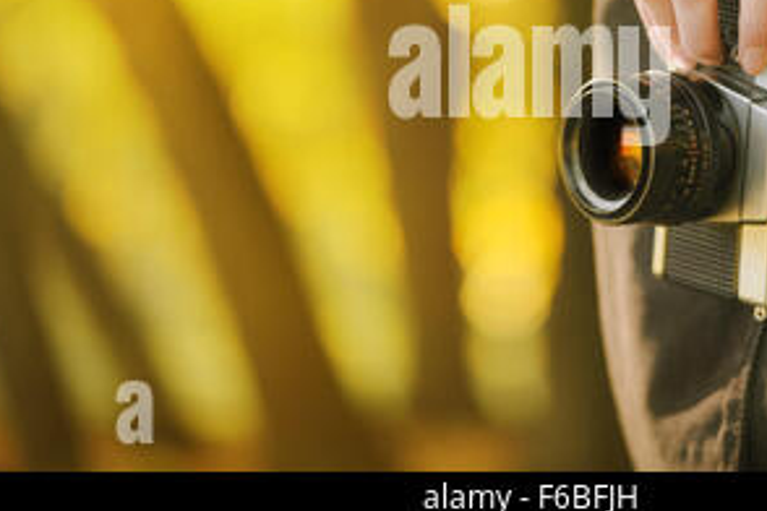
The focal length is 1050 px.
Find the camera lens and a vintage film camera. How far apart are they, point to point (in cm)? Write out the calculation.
Camera lens: at (648, 155), depth ≈ 40.8 cm
Vintage film camera: at (734, 152), depth ≈ 42.4 cm
Difference across the image ≈ 3.6 cm
Depth difference = 42.4 - 40.8 = 1.6 cm
Straight-line distance = √(difference across the image² + depth difference²) = √(3.6² + 1.6²) = 3.9 cm
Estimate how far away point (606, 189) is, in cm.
43.9
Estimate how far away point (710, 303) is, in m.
0.445
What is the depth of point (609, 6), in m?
0.483
